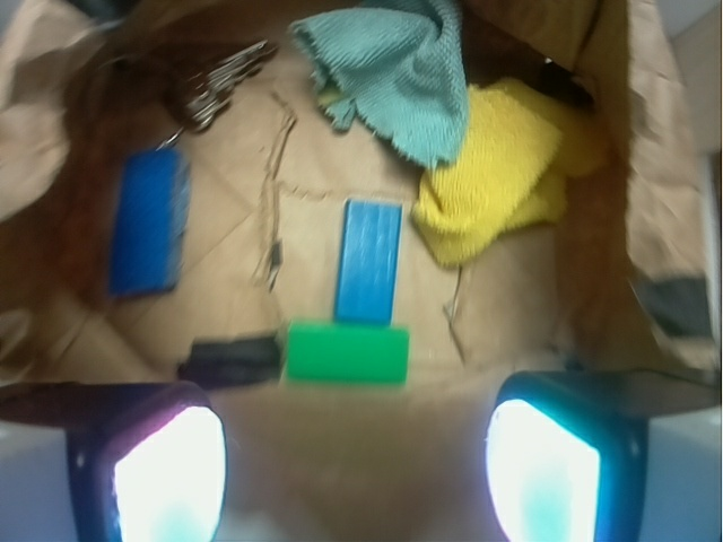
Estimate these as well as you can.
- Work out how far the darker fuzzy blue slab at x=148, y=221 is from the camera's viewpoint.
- ~180 millimeters
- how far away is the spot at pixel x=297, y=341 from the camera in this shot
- ~184 millimeters
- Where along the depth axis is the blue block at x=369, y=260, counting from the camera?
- ~189 millimeters
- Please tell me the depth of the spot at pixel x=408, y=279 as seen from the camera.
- ~198 millimeters
